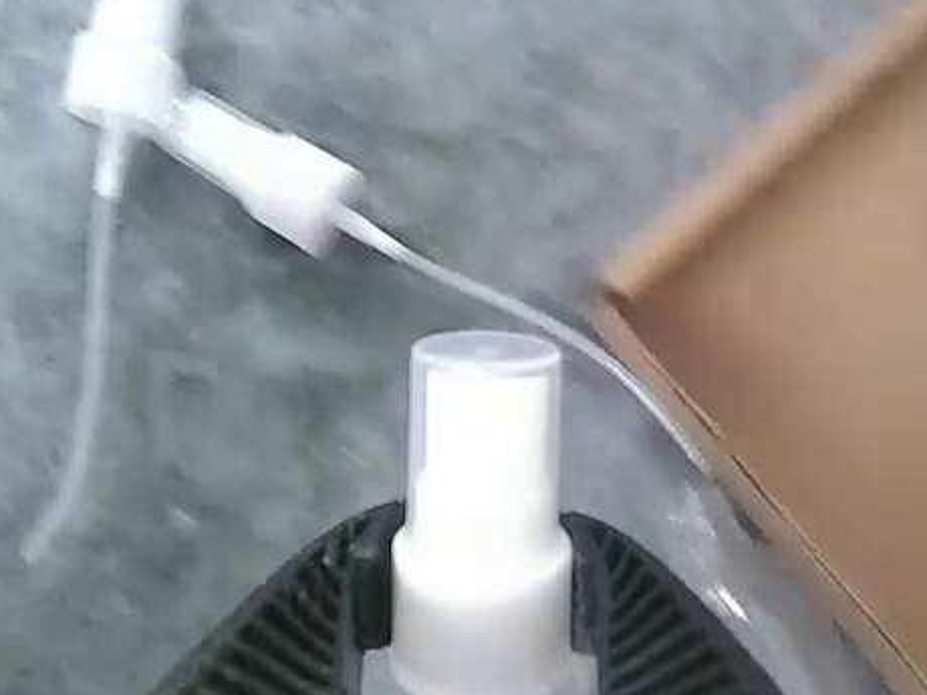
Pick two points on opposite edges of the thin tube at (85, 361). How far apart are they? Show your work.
Physical span ≈ 8.8 cm
Endpoints: (45, 555), (116, 212)
Apparent span = √((116 - 45)² + (555 - 212)²) = 350 px
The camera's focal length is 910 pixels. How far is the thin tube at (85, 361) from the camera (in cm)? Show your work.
Depth = focal length · physical span / apparent span = 910 · 8.8 / 350 = 22.9 cm
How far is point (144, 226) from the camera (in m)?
0.229
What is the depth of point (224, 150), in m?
0.217
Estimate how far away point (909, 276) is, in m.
0.243
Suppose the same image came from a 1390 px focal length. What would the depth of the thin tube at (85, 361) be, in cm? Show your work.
Depth = focal length · physical span / apparent span = 1390 · 8.8 / 350 = 34.9 cm
